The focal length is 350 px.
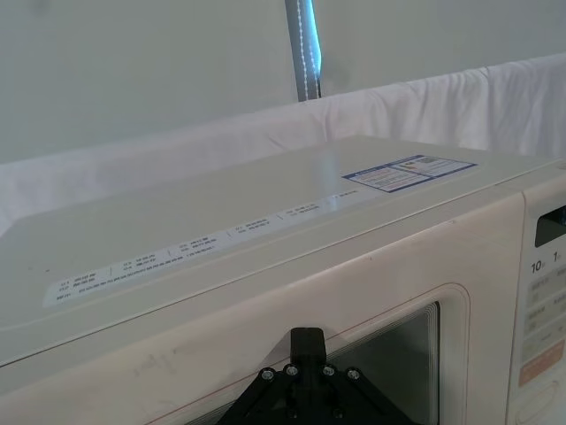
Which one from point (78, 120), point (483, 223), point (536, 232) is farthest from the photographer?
point (78, 120)

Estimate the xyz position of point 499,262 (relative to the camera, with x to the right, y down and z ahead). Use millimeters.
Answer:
(142, 33, 231)

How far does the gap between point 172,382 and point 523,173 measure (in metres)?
0.265

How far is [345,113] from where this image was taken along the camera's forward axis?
56.5 centimetres

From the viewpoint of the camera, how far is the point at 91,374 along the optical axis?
13.6 cm

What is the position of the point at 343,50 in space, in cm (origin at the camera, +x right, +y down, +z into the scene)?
(13.5, -38.0, 81.3)

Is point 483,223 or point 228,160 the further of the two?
point 228,160

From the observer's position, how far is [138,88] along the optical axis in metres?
0.672

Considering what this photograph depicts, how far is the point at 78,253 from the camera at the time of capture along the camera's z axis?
0.243 meters

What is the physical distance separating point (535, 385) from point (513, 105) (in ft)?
1.952

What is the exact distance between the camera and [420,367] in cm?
23.4

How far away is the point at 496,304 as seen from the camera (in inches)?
9.55

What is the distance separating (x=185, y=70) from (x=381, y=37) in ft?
1.555

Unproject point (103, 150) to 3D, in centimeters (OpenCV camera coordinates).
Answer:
(-24.0, -8.2, 45.7)

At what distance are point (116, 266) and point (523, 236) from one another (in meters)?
0.265

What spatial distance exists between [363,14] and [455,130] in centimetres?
36.3

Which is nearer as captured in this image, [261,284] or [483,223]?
[261,284]

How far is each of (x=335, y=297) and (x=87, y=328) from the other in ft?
0.396

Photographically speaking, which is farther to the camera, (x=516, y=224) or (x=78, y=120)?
(x=78, y=120)

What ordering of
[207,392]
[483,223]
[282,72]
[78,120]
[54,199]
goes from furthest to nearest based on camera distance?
1. [282,72]
2. [78,120]
3. [54,199]
4. [483,223]
5. [207,392]

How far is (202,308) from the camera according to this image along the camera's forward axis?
0.161 metres

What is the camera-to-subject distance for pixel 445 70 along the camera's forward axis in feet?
3.013

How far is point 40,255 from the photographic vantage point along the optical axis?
0.823 ft
